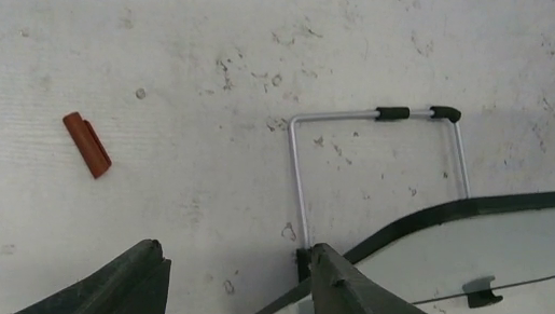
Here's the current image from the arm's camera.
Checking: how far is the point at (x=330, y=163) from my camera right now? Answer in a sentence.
That's 362 mm.
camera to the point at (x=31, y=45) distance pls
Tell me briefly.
285 mm or so.
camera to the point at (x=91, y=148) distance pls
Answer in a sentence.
That's 284 mm.
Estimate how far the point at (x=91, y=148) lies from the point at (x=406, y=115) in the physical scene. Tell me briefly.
Around 244 mm.
